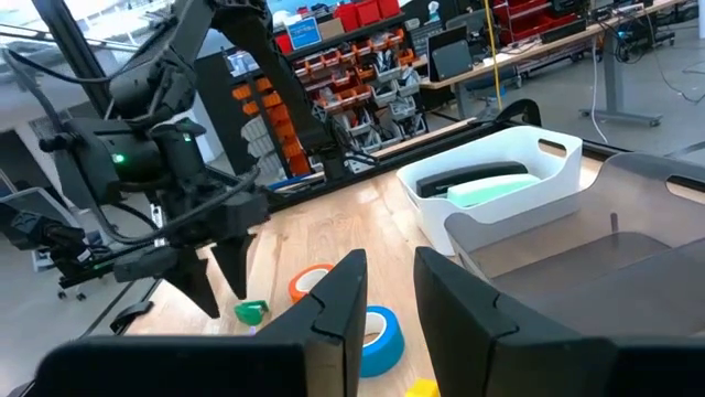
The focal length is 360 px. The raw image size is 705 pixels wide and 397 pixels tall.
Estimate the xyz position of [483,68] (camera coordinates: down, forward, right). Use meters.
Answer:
(-0.870, 2.340, 0.846)

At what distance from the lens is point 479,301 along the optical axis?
0.07 meters

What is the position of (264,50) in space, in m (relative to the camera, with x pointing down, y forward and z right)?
(-0.247, 0.582, -0.147)

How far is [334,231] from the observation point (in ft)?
1.92

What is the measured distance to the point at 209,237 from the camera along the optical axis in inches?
14.87

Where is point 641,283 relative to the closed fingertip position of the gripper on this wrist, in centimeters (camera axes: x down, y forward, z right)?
(4.9, 17.9, 22.4)

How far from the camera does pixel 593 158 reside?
1.690 feet

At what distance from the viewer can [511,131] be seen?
49.8 cm

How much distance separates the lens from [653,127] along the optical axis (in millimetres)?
2597

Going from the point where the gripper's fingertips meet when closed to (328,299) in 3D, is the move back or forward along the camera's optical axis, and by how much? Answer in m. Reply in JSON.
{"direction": "back", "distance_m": 0.038}

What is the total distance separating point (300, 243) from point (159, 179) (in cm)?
26.7

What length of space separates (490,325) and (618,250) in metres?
0.35

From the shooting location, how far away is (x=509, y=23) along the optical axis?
356.3 centimetres

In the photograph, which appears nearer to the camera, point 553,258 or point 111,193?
point 111,193

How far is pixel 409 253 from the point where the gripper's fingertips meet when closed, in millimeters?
354

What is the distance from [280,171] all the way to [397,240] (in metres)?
2.95

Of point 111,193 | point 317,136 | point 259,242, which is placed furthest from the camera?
point 317,136

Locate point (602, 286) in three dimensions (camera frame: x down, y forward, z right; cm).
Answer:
(7.3, 30.2, 21.2)

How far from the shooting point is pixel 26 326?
9.749 feet

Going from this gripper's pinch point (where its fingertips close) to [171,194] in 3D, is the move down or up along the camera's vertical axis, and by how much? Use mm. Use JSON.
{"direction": "up", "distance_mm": 25}

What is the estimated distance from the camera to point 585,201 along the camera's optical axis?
379mm

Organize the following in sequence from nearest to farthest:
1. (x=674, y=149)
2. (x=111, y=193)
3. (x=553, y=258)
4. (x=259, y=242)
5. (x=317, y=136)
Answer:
(x=111, y=193)
(x=553, y=258)
(x=259, y=242)
(x=317, y=136)
(x=674, y=149)

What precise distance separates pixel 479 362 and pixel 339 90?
8.623 ft

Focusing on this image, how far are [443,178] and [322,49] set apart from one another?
220.2 centimetres

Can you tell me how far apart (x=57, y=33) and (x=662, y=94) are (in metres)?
4.11

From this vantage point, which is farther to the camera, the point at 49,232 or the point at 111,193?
the point at 49,232
